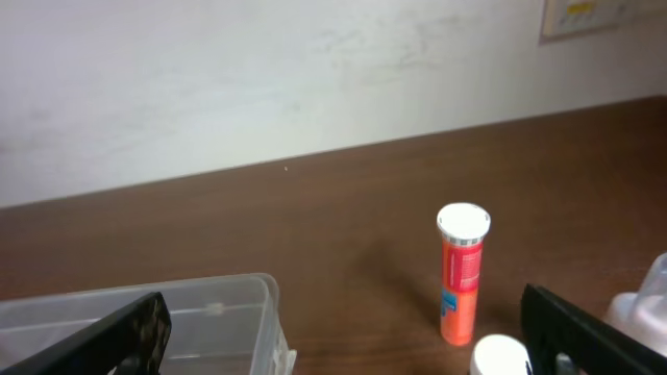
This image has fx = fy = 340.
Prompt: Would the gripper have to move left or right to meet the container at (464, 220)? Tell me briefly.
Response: From what I can see, right.

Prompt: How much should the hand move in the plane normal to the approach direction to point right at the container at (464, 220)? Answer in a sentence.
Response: Move 9.0 cm right and 4.4 cm down.

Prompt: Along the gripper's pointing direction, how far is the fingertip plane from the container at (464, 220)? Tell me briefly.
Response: Something like 12.7 cm.

